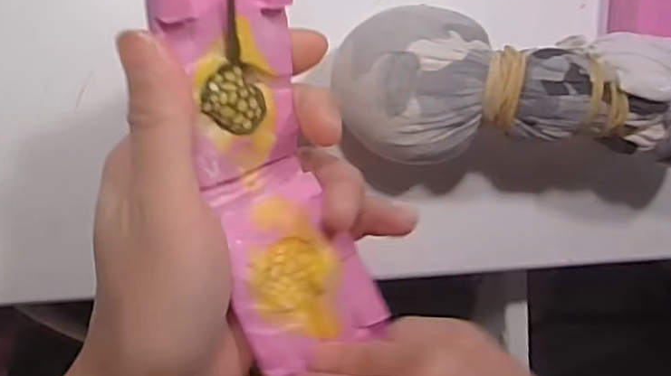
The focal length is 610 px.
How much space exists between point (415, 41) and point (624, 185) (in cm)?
12.9

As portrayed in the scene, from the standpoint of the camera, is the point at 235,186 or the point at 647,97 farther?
the point at 647,97

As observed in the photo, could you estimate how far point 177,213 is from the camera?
16.1cm

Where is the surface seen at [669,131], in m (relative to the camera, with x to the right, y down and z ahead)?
(0.121, -0.021, 0.239)

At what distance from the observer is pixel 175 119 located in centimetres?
16.4

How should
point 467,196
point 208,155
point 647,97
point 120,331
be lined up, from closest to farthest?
point 120,331 → point 208,155 → point 647,97 → point 467,196

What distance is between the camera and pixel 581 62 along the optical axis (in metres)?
0.226

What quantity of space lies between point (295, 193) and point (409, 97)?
54 mm

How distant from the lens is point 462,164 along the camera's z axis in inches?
10.45

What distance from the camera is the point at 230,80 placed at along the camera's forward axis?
0.182 m

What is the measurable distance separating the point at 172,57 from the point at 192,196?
0.128ft

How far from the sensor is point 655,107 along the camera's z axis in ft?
0.768

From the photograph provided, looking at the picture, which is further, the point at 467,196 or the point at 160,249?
the point at 467,196

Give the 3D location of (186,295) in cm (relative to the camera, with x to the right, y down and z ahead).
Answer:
(-4.0, 2.9, 16.0)

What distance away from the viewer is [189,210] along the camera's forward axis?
0.163m

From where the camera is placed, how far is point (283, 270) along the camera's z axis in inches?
7.63

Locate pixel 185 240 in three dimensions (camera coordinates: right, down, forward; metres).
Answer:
(-0.040, 0.014, 0.161)

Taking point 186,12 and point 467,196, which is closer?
point 186,12

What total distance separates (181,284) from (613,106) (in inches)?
6.53

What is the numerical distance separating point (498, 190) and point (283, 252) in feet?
0.396

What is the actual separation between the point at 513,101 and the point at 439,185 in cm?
5.5

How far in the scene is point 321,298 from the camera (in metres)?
0.195

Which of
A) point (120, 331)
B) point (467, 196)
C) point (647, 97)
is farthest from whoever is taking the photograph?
point (467, 196)
